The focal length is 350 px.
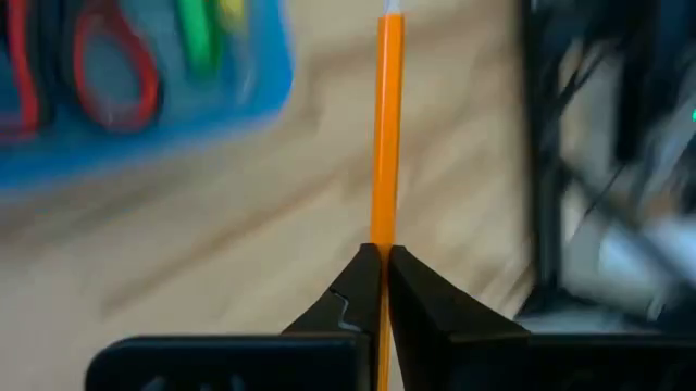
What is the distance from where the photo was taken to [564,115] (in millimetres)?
422

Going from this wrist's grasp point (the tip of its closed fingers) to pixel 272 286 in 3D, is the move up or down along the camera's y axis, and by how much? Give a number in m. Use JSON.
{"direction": "down", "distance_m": 0.039}

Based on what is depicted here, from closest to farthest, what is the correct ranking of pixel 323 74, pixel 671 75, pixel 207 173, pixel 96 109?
1. pixel 96 109
2. pixel 207 173
3. pixel 323 74
4. pixel 671 75

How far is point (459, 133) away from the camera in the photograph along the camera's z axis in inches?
13.78

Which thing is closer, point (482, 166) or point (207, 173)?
point (207, 173)

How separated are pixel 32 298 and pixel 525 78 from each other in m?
0.475

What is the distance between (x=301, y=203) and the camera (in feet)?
0.795

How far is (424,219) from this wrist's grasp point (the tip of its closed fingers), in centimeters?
23.7

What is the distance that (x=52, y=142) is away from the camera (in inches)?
5.71

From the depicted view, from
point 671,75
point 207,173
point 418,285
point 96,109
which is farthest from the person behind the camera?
point 671,75

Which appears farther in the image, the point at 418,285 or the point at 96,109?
the point at 96,109

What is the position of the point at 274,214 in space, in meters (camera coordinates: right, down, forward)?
(-0.050, 0.010, 0.229)

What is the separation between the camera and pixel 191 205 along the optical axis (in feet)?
0.634

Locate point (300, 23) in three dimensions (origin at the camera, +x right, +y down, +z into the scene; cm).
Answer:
(-3.2, -11.2, 22.3)

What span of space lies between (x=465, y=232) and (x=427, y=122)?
5.50 inches

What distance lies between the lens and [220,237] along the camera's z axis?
0.207m

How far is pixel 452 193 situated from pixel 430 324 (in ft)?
1.017

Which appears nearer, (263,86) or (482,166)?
(263,86)

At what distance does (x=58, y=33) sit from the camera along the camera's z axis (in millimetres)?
135

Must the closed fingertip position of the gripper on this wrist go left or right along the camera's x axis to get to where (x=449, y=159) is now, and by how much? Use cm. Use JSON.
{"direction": "right", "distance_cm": 8.7}

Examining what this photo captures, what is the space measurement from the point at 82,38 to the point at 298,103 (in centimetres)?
11.5

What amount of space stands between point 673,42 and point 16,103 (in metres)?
0.466

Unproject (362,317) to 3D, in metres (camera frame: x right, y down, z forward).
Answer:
(0.002, 0.021, 0.063)

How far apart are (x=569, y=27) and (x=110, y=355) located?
453 millimetres

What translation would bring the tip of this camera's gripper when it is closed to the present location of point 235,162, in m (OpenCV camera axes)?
(-0.078, -0.041, 0.097)

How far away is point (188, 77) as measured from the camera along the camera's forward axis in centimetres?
18.0

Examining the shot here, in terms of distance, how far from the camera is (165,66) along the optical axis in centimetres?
17.2
